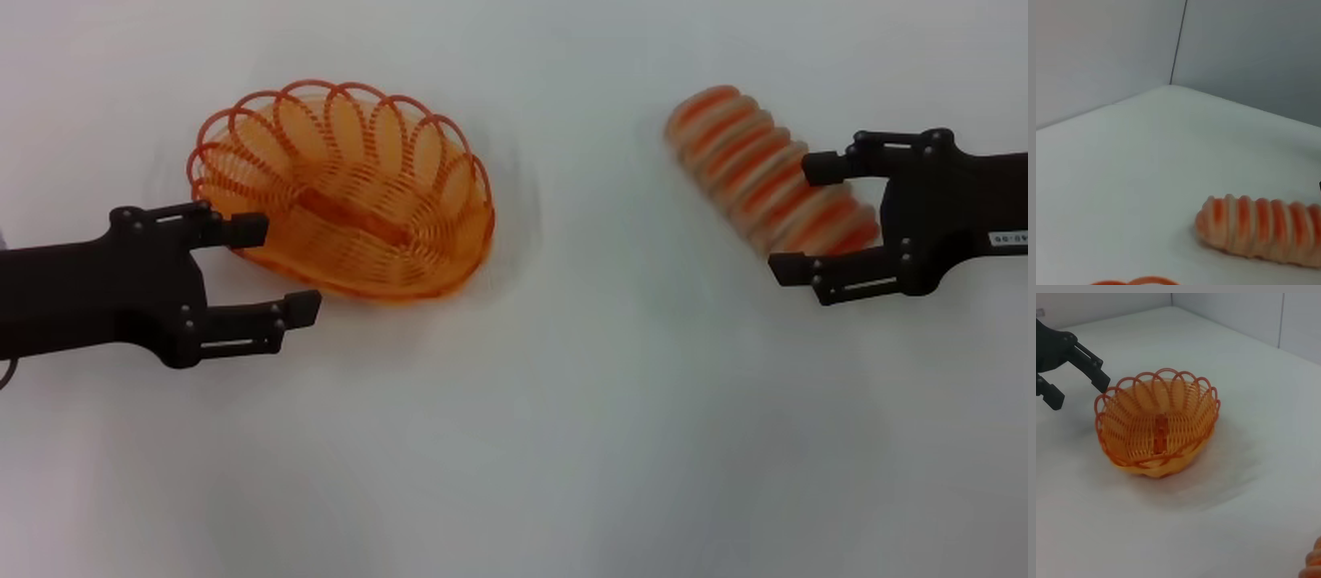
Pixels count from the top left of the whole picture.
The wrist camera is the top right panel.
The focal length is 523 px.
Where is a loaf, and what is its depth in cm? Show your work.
Location: (1284, 231)
Edge pixels: (1278, 262), (1285, 203)
Size in pixels = sqrt((1285 - 1278)^2 + (262 - 203)^2) = 59 px
Actual size: about 5.1 cm
Distance from the camera = focal length * actual size / size in pixels = 523 * 5.1 / 59 = 45.2 cm
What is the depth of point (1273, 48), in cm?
82.8
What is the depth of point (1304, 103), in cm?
84.6
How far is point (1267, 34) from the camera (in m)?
0.822
